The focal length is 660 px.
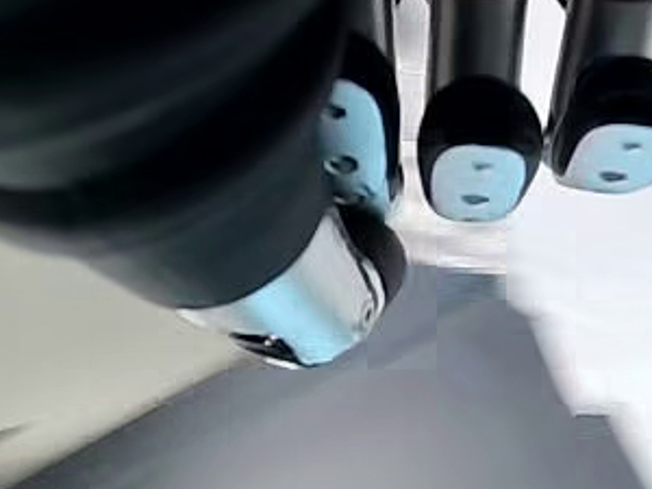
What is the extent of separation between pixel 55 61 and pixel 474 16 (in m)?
0.076

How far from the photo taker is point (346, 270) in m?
0.105

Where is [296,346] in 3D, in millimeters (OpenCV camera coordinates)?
(-5, 17, 108)

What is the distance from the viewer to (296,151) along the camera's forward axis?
0.244ft

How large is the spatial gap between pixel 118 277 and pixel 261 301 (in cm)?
1.9

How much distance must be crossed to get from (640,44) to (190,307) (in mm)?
82

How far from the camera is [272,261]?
8.7cm

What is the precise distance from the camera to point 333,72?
0.074 meters

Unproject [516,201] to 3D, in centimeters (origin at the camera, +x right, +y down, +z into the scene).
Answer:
(3.6, -0.8, 12.0)

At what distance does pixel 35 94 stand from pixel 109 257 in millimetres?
23

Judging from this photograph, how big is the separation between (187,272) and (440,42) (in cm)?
6.5

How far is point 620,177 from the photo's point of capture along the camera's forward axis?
115mm

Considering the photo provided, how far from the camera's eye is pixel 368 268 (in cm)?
11.8

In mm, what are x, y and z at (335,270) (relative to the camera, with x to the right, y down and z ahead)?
(2, 4, 101)

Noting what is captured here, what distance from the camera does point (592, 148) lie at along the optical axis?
11.1 cm

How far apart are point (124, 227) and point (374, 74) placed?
0.051 m

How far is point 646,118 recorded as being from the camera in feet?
0.339

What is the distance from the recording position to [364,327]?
11.6cm
